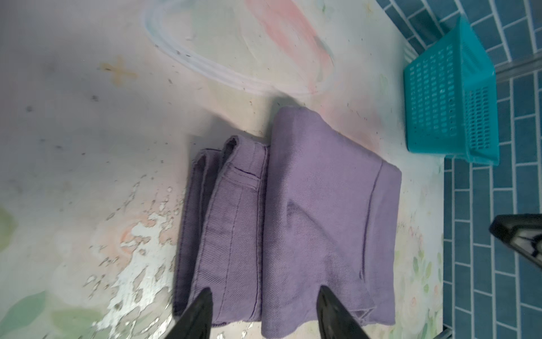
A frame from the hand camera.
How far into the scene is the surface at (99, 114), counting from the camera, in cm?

approx. 15.0 cm

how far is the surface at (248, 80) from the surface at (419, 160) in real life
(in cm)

approx. 50.8 cm

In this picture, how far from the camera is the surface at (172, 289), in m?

approx. 0.175 m

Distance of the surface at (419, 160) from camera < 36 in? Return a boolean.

true

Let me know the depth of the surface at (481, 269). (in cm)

approx. 55.9 cm

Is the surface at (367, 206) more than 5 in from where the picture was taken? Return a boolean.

true

